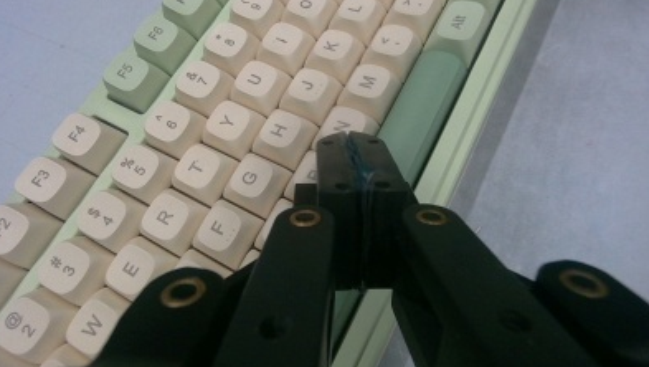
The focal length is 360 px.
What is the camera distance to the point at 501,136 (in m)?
0.137

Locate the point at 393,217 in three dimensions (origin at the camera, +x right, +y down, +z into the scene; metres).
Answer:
(0.016, 0.008, 0.085)

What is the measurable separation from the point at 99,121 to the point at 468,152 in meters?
0.137

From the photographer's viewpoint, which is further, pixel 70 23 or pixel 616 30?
pixel 70 23

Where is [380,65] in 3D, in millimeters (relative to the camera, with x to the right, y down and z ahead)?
(20, -42, 126)

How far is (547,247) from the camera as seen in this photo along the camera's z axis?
120mm

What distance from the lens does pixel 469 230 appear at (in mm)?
73

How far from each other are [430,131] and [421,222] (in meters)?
0.048

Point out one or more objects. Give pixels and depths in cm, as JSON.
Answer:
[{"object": "green space bar", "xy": [420, 104], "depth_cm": 11.7}]

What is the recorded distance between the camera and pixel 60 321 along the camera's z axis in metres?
0.109

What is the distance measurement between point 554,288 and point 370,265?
0.039 meters

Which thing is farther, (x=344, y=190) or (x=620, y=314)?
(x=344, y=190)

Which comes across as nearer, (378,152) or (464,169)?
(378,152)

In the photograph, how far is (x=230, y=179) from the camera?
0.121 meters

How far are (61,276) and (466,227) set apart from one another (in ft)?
0.389

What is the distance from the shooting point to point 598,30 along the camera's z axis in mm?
146

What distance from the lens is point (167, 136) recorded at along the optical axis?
12.4 cm

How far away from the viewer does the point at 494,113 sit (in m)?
0.141
